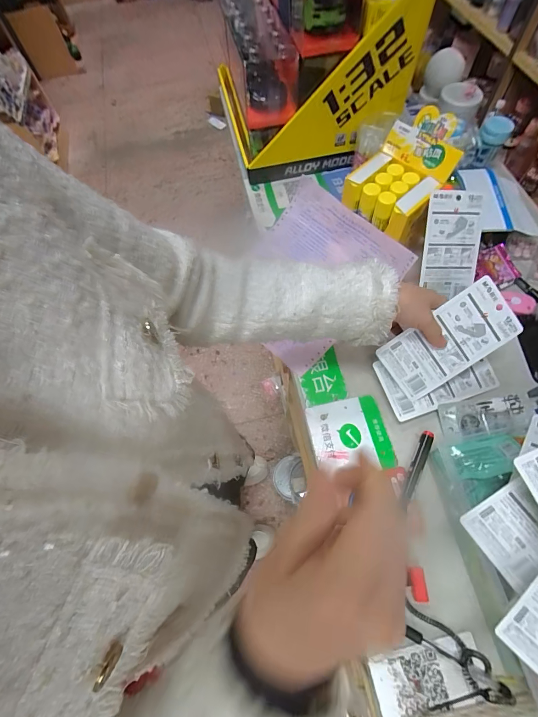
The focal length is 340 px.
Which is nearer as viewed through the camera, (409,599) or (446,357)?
(409,599)

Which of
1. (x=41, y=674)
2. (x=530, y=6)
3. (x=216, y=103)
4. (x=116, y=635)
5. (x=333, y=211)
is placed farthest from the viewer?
(x=216, y=103)

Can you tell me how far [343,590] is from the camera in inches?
5.76

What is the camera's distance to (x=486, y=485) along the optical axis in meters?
0.38

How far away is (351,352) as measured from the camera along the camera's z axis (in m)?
0.49

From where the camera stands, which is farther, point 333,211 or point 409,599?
point 333,211

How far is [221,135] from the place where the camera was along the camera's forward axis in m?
2.10

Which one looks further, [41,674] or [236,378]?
[236,378]

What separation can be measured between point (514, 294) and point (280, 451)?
97.7 centimetres

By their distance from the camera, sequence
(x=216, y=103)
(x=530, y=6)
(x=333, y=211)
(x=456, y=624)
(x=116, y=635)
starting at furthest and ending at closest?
(x=216, y=103)
(x=530, y=6)
(x=333, y=211)
(x=456, y=624)
(x=116, y=635)

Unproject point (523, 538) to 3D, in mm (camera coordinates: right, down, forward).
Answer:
(237, 167, 316)

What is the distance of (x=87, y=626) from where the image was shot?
16.3 centimetres

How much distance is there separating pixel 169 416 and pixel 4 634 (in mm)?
122

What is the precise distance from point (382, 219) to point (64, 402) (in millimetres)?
485

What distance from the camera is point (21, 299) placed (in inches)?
6.67

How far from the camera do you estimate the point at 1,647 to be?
0.14 meters

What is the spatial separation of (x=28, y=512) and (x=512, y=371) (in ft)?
1.81

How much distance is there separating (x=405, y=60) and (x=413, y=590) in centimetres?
74.3

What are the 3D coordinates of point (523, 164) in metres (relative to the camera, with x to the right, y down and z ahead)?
(1.032, -0.789, 1.377)

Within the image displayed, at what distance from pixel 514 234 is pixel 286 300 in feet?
1.52

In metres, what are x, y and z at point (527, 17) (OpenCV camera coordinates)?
(0.980, -1.296, 1.289)

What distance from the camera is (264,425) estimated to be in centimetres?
139.0

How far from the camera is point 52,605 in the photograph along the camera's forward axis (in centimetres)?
15.5
